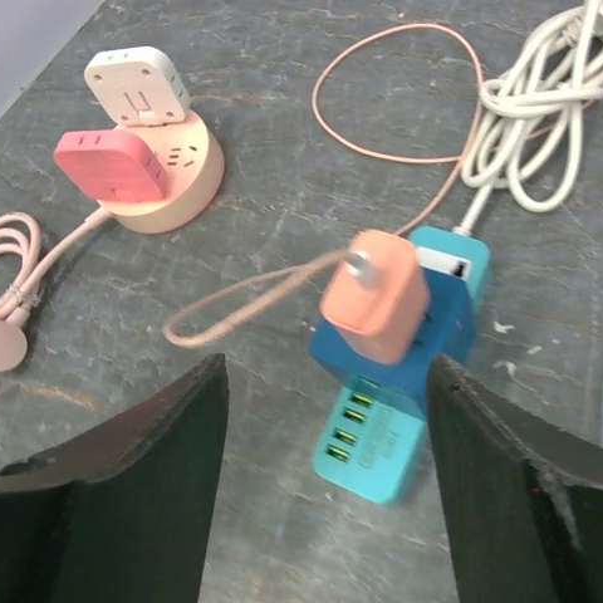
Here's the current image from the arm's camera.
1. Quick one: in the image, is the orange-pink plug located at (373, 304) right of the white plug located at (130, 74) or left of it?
Right
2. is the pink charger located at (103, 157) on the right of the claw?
No
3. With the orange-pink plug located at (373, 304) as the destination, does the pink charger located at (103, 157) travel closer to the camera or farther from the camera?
Closer
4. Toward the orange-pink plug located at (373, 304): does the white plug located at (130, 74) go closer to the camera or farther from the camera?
Closer
